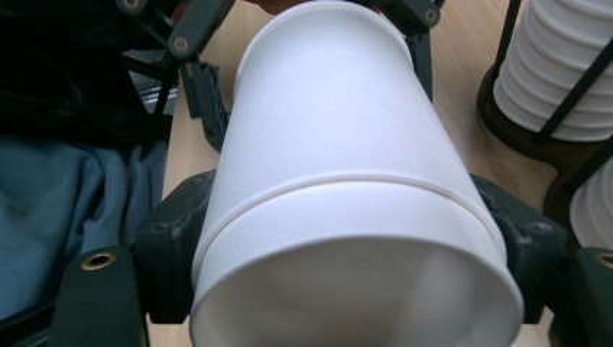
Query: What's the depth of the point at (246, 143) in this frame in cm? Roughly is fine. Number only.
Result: 7
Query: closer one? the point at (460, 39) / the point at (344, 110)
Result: point at (344, 110)
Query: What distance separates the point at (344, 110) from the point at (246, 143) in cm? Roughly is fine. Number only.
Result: 2
